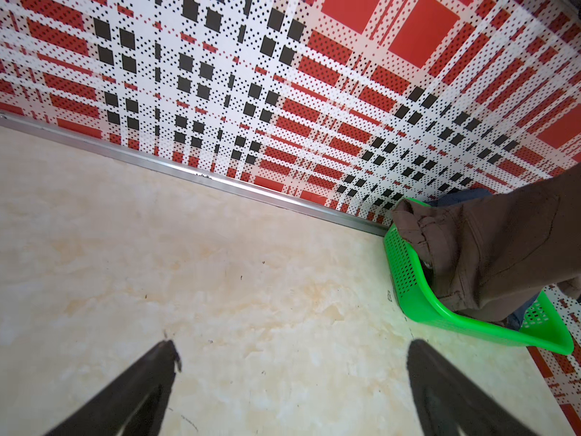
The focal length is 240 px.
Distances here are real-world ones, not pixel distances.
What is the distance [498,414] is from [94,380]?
337 mm

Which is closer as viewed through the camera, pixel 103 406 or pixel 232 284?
pixel 103 406

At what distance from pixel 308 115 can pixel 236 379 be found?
404mm

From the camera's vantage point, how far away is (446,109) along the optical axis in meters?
0.446

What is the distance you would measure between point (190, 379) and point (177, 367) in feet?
0.074

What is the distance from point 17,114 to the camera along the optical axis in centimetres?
41.8

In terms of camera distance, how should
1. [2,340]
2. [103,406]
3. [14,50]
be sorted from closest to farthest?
[103,406]
[2,340]
[14,50]

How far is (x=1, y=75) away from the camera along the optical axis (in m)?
0.371

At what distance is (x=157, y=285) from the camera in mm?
330

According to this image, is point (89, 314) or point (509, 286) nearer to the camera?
point (89, 314)

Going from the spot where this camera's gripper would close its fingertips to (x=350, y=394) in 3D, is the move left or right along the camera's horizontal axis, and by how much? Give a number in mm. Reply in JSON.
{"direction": "right", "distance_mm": 86}

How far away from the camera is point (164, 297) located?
326mm

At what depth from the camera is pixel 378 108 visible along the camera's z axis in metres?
0.441

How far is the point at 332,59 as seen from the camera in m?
0.379

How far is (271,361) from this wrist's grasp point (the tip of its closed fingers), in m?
0.272

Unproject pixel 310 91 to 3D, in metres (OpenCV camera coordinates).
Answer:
(0.034, -0.201, 0.416)

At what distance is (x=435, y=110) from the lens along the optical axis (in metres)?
0.446

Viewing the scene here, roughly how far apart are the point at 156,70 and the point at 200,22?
103 mm

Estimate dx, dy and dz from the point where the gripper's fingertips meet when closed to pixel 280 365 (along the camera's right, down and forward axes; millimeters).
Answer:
(-13, 138, 239)

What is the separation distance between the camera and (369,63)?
38.5 cm

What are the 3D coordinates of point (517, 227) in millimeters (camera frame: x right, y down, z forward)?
(334, 14, 359)

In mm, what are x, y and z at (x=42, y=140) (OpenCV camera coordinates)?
(-394, -115, 386)

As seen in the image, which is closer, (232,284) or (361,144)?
(232,284)

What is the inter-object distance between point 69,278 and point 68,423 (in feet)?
1.050

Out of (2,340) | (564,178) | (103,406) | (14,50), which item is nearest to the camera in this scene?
(103,406)

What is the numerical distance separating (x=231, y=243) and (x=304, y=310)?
16.0cm

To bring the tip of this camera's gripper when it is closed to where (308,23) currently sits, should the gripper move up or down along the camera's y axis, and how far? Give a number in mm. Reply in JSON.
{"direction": "up", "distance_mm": 307}
